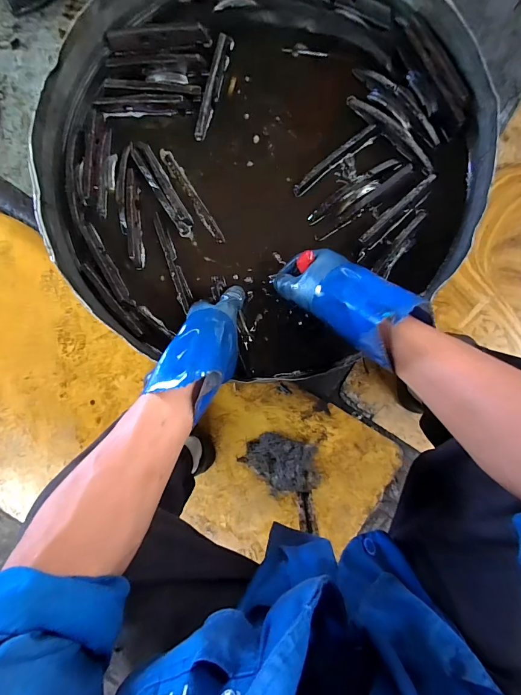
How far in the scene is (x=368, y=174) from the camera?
458 millimetres

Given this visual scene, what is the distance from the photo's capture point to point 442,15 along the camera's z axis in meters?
0.410

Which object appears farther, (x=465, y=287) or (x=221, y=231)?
(x=465, y=287)

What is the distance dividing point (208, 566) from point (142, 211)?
48.7 centimetres

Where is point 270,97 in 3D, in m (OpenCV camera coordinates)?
(0.014, -0.349, 0.479)

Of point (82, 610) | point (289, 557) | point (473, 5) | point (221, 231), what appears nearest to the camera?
point (82, 610)

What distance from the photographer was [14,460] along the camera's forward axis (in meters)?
0.896

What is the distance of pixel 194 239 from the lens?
495 millimetres

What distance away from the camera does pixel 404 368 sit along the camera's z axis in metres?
0.346

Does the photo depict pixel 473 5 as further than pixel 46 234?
Yes

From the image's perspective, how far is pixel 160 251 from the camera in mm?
498

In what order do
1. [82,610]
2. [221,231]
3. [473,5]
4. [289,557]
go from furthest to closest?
[473,5]
[221,231]
[289,557]
[82,610]

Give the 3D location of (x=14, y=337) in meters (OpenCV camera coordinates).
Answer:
(-0.649, -0.026, 0.905)

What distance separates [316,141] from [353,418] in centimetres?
60.4

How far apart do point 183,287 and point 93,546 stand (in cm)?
32.7

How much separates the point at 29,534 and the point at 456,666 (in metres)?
0.411

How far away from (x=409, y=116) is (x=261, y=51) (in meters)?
0.223

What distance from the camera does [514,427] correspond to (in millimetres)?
274

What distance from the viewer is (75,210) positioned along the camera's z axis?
0.495 metres

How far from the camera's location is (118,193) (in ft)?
1.610

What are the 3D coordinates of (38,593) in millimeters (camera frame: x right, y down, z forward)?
(-162, 179, 250)

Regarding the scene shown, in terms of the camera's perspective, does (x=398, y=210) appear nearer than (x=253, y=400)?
Yes

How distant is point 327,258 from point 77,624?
0.411 m
